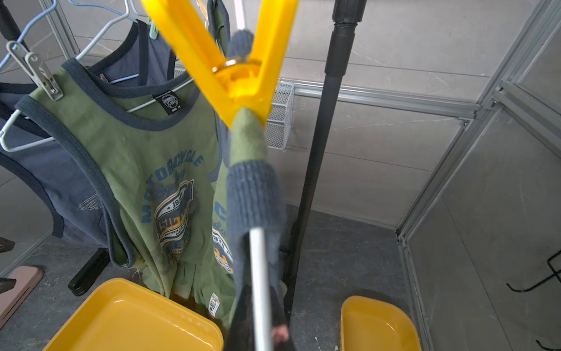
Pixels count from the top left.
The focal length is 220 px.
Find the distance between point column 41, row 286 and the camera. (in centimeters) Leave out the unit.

57.0

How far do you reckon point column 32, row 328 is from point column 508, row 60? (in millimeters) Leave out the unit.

1211

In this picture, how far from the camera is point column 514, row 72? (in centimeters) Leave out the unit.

49.8

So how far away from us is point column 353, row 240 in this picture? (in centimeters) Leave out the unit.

77.8

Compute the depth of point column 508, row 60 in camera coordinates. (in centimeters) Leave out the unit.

49.9

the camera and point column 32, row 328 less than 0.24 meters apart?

Nope.

